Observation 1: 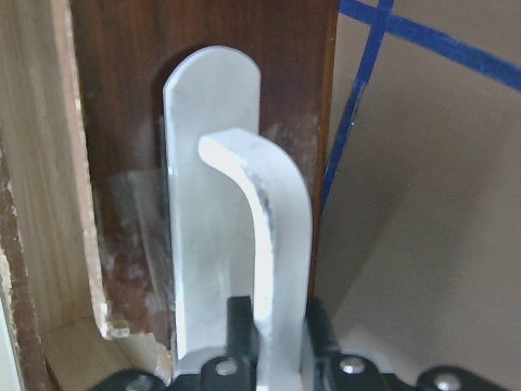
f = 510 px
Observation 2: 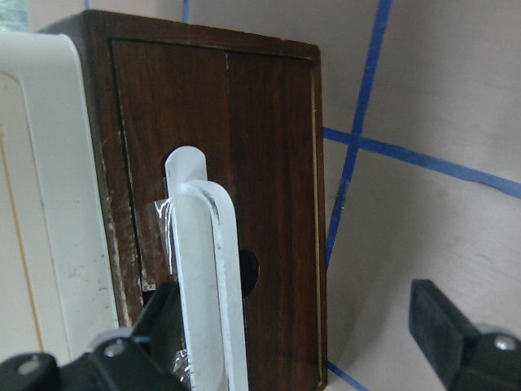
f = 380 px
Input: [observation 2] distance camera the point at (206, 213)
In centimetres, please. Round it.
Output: 24
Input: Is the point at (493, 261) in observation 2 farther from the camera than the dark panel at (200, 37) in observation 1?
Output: Yes
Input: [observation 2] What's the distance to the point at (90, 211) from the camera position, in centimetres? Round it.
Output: 20
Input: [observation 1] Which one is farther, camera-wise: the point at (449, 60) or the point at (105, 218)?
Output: point at (449, 60)
